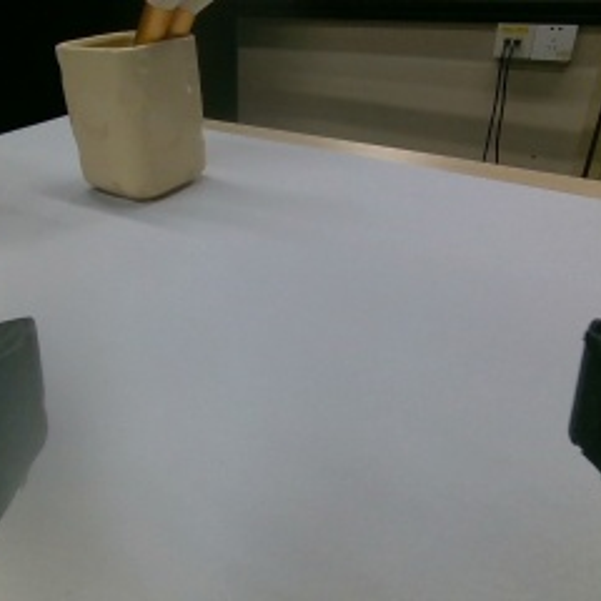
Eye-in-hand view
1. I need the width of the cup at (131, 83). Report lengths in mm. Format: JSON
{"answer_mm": 96}
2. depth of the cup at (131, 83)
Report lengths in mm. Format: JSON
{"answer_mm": 363}
